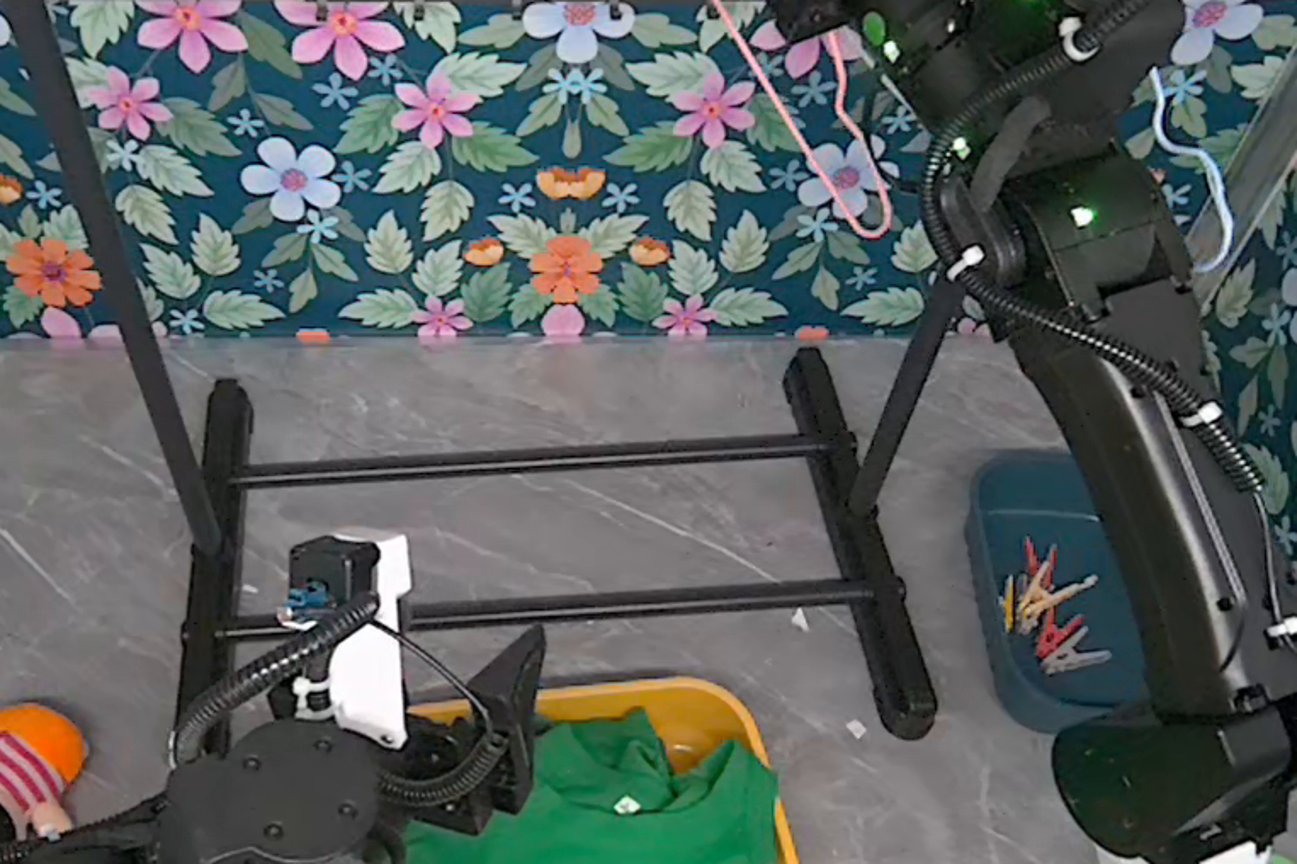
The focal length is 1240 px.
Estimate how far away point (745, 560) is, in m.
1.074
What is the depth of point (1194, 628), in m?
0.513
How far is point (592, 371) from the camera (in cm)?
123.5
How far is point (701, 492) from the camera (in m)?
1.119
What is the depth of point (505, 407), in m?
1.183
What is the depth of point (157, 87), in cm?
104.5
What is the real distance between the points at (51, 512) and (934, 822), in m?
0.778
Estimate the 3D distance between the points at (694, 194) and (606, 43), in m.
0.179
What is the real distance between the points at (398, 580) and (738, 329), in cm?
79.1
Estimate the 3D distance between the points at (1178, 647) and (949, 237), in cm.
20.0
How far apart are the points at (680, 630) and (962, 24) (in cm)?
57.6
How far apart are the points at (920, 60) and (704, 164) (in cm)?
53.9
